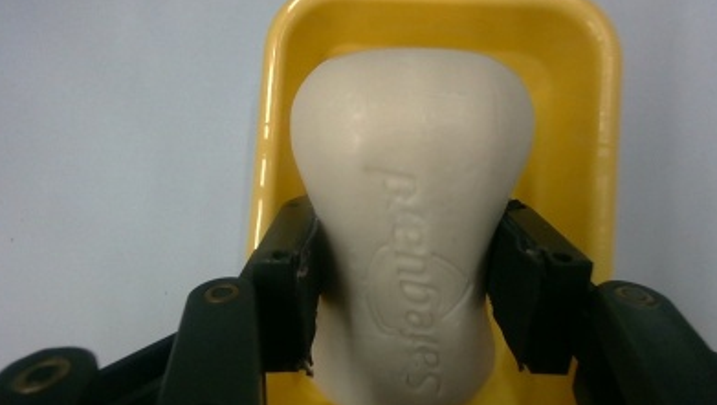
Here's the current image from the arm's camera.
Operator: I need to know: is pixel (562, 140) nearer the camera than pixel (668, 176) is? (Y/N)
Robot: Y
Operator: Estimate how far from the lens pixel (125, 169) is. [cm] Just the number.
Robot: 14.6
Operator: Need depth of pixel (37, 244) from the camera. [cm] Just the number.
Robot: 14.7
